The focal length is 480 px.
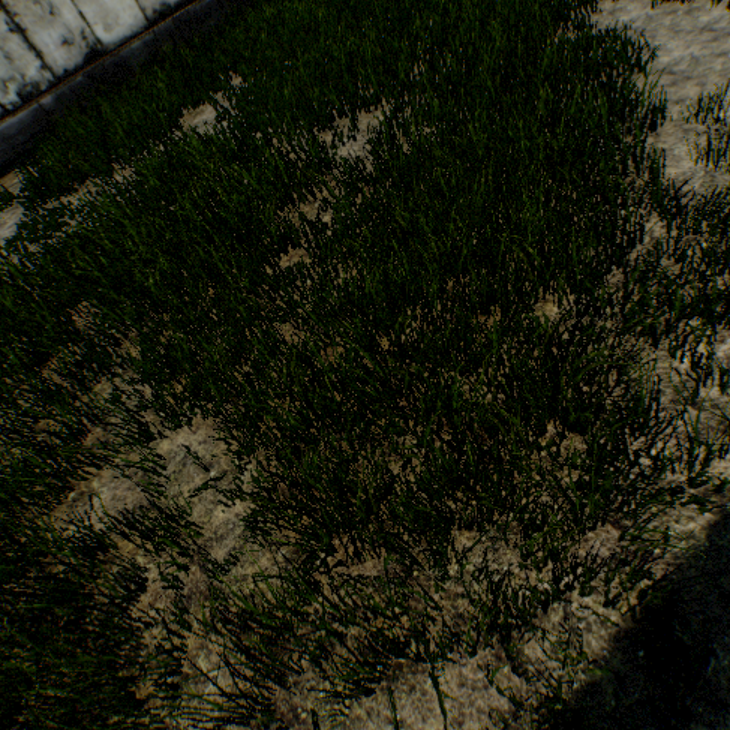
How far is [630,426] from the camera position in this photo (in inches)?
124

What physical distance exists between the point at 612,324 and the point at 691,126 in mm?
3014

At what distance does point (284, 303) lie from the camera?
4.63m

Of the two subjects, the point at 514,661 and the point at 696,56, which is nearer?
the point at 514,661

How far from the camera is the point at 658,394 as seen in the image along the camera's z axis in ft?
10.0

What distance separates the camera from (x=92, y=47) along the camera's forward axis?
10445 millimetres

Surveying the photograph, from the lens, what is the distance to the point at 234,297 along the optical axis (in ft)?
16.4

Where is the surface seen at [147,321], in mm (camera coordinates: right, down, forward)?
(-2524, -508, 5614)

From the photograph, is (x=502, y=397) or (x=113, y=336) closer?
(x=502, y=397)

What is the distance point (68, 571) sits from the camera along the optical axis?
356 cm

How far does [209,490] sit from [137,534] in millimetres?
654

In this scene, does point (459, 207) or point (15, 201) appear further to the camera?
point (15, 201)

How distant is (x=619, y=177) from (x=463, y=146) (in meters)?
1.74

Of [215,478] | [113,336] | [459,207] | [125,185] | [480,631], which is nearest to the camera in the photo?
[480,631]

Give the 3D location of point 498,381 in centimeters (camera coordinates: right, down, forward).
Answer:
(94, 11, 336)

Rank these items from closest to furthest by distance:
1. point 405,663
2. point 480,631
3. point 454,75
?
point 480,631 < point 405,663 < point 454,75

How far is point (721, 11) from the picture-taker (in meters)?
5.90

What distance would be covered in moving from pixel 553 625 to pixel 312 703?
146cm

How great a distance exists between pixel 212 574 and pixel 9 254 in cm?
691

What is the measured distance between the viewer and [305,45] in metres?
9.53

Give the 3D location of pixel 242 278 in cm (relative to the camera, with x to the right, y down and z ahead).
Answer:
(-142, -101, 557)

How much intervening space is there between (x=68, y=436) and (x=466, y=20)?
26.0ft

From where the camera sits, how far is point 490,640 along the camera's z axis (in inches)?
103
